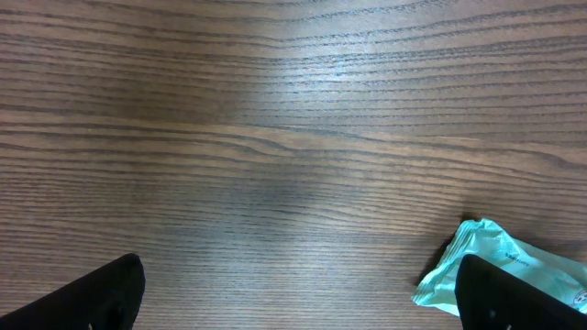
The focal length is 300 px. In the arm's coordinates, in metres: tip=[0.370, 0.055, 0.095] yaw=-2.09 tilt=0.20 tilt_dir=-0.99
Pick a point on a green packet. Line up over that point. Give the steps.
Green packet: pixel (553, 273)
Going straight down, the gripper lands at: (279, 173)
Offset right in the image: about 0.201 m
Offset up in the image: about -0.075 m
Image right, in the arm's axes = (cos(yaw), sin(yaw)) = (cos(-2.09), sin(-2.09)) = (-0.496, -0.868)
Image up, in the arm's axes = (-sin(yaw), cos(yaw)) = (0.868, -0.496)
Move = offset right * image right + offset up * image up = 0.201 * (-0.496, -0.868) + (-0.075) * (0.868, -0.496) = (-0.165, -0.137) m
Goal = tip + move = (0.370, 0.055) + (-0.165, -0.137) = (0.205, -0.082) m
Distance to move = sqrt((-0.165)^2 + (-0.137)^2) = 0.214 m
Lined up before the move (within 0.02 m)? 0.214 >= 0.02, so no
